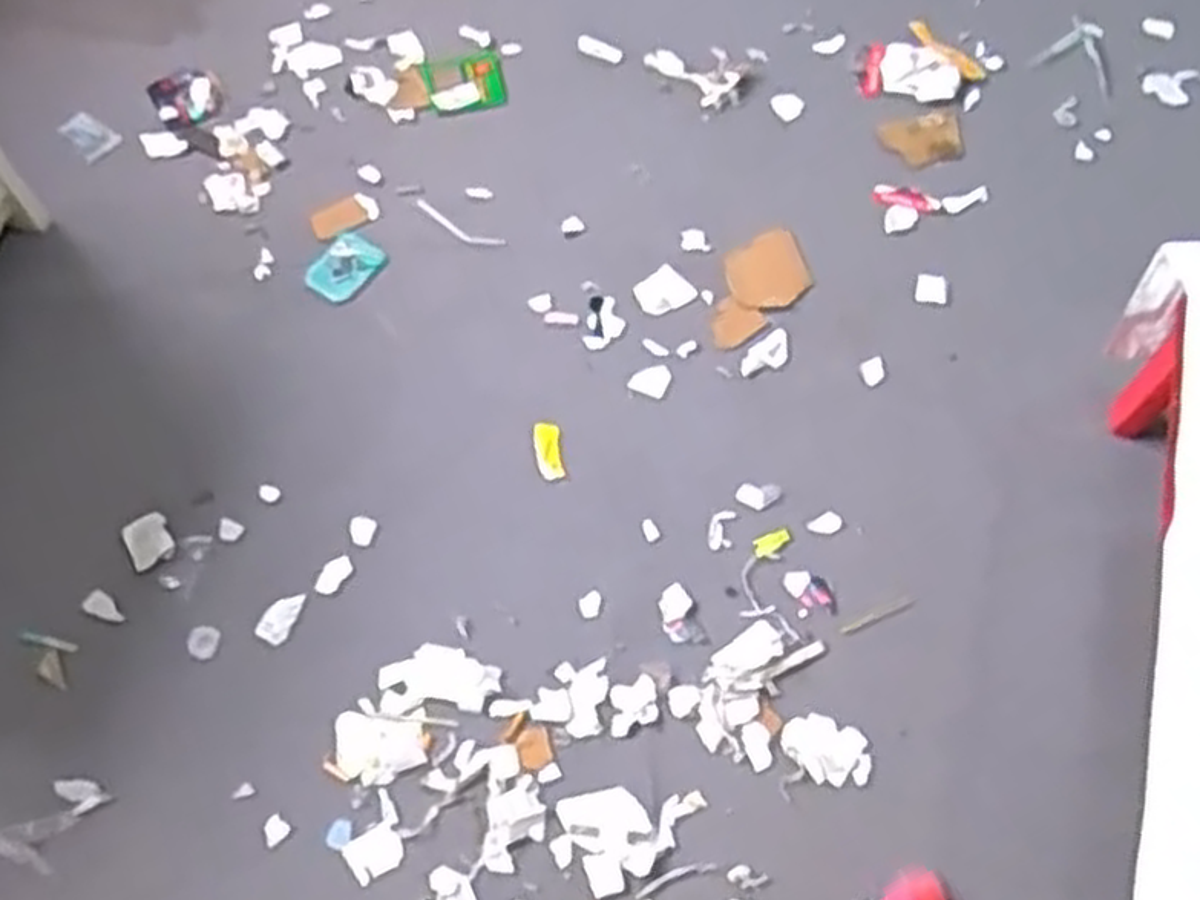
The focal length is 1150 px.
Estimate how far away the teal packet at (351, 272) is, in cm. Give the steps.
Edges: (370, 241), (318, 296)
Actual span ≈ 10.9 cm
Span in pixels = √((370 - 318)² + (296 - 241)²) = 76 px
Depth = focal length · actual span / span in pixels = 1150 · 10.9 / 76 = 164.9 cm
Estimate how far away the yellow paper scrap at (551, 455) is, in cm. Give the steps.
Edges: (544, 421), (552, 482)
Actual span ≈ 8.4 cm
Span in pixels = √((552 - 544)² + (482 - 421)²) = 62 px
Depth = focal length · actual span / span in pixels = 1150 · 8.4 / 62 = 155.8 cm
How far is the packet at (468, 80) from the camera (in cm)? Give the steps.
Edges: (426, 92), (504, 76)
Actual span ≈ 12.3 cm
Span in pixels = √((504 - 426)² + (92 - 76)²) = 80 px
Depth = focal length · actual span / span in pixels = 1150 · 12.3 / 80 = 176.8 cm
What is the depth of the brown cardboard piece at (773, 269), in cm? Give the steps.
Edges: (728, 290), (804, 257)
Actual span ≈ 12.1 cm
Span in pixels = √((804 - 728)² + (290 - 257)²) = 83 px
Depth = focal length · actual span / span in pixels = 1150 · 12.1 / 83 = 167.7 cm
